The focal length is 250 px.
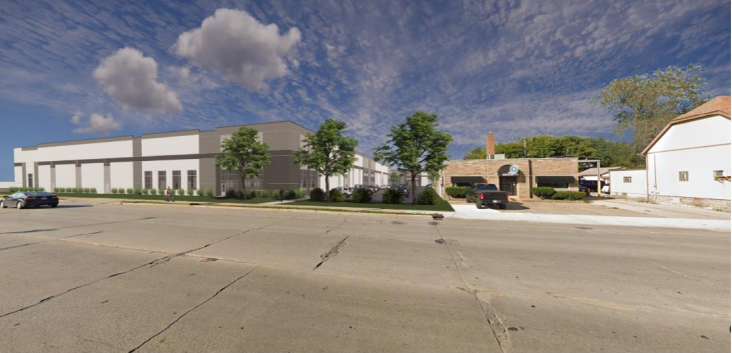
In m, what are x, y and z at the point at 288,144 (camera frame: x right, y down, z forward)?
(-10.40, -4.27, 32.72)

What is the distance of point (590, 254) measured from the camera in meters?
7.18

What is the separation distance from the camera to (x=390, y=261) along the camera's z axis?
20.9 ft

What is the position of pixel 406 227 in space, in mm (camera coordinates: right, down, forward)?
(1930, 2400, 11547)

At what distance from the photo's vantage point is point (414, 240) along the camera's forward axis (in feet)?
28.8

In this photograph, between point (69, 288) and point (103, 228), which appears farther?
point (103, 228)

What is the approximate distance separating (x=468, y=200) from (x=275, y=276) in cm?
2155

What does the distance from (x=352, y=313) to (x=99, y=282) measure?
519cm

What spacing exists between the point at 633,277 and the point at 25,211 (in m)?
31.3

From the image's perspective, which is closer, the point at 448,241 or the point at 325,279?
the point at 325,279

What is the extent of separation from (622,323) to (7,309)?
30.5 feet

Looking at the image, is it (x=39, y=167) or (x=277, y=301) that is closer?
(x=277, y=301)

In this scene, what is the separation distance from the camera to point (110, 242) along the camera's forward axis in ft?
26.4

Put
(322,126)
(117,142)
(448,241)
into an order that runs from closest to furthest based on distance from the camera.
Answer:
1. (448,241)
2. (322,126)
3. (117,142)

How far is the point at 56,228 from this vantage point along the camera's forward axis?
10438 millimetres

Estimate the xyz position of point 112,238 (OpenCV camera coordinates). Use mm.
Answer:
(-8929, 2180, 8625)

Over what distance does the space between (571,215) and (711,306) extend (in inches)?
543

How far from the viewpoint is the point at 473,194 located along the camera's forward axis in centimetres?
2169

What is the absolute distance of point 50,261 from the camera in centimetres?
612

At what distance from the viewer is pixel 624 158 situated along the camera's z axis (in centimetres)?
4928

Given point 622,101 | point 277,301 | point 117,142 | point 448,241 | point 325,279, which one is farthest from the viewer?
point 117,142

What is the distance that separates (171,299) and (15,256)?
641 centimetres

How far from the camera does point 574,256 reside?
696 centimetres
